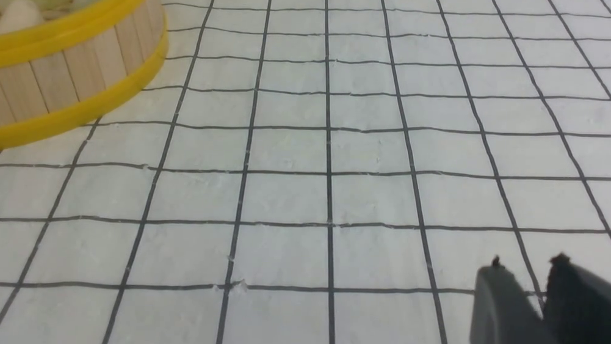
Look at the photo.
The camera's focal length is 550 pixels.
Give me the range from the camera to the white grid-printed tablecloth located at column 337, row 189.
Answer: 12 inches
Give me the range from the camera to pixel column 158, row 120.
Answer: 14 inches
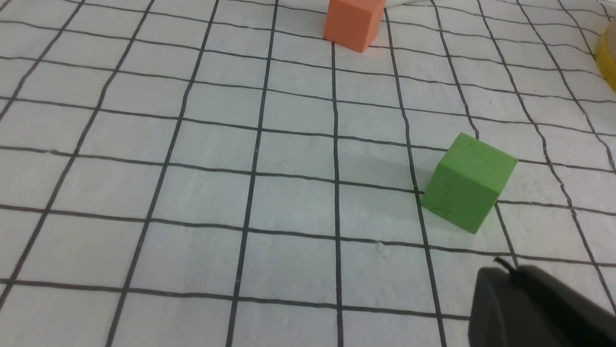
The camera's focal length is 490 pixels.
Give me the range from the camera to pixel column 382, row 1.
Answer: 15 inches
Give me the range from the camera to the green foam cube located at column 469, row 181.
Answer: 10 inches
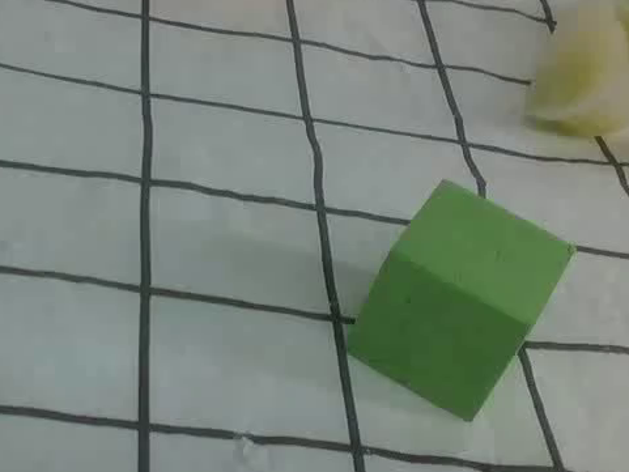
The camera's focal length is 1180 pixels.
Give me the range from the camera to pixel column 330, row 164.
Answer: 13 inches
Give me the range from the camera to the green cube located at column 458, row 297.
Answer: 10 inches
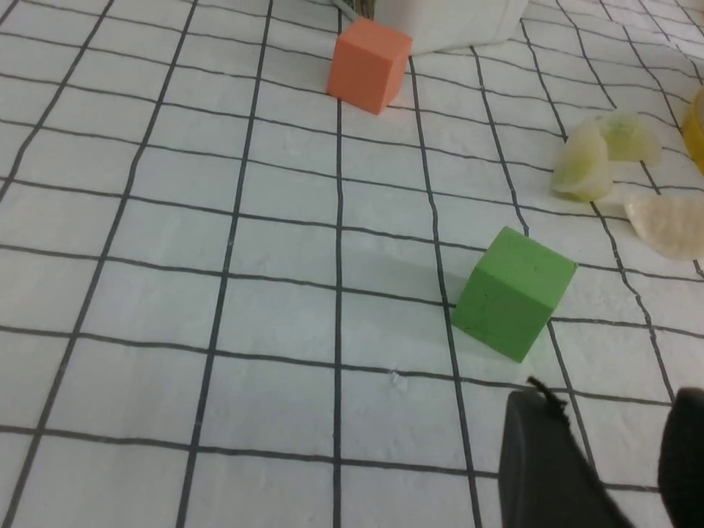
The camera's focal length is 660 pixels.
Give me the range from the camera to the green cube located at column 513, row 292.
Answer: 10 inches
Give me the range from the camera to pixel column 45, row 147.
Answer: 12 inches
